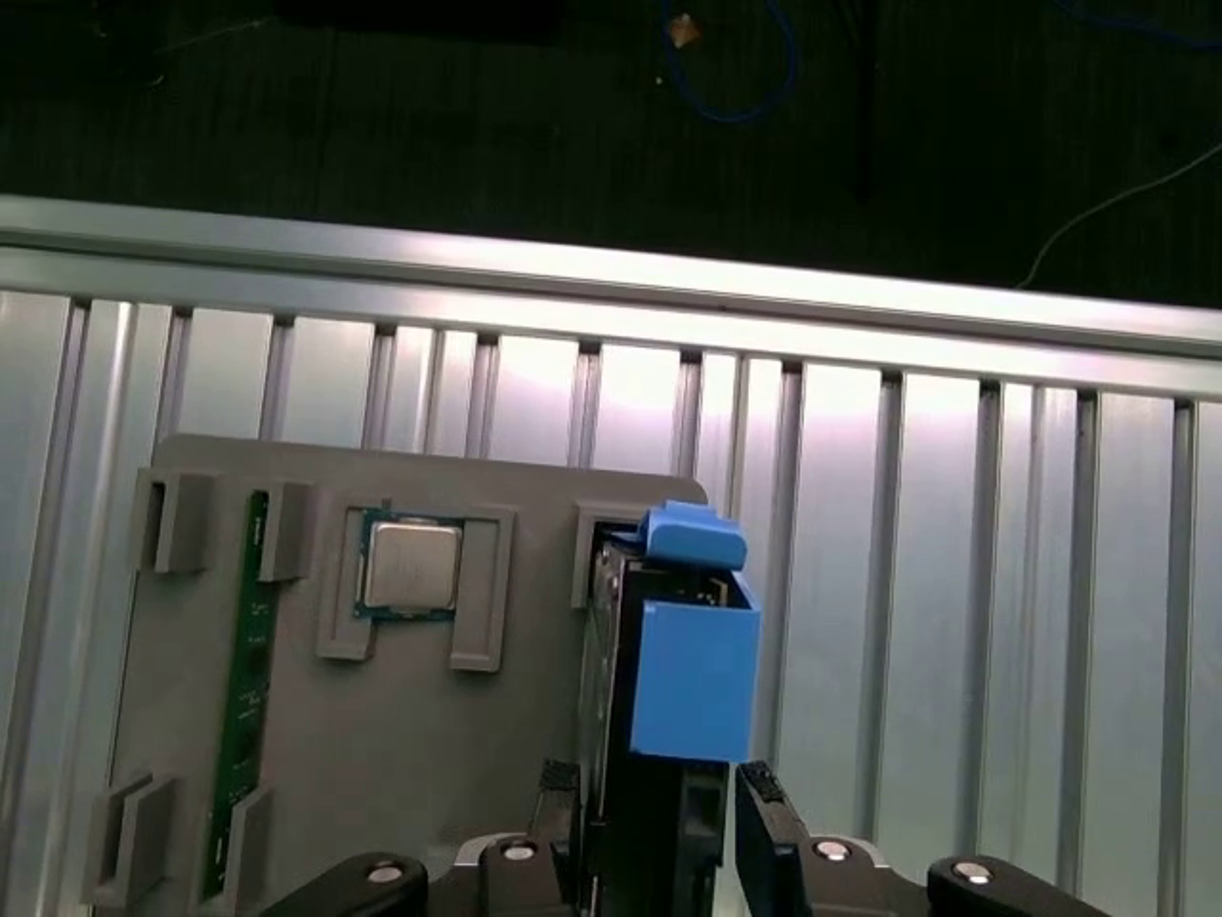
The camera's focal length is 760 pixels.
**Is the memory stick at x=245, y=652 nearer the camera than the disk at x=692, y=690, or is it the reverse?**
The disk

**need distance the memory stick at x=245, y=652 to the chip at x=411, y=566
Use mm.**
61 millimeters

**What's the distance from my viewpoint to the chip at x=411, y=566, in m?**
0.266 meters

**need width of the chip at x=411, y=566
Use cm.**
3.3 centimeters

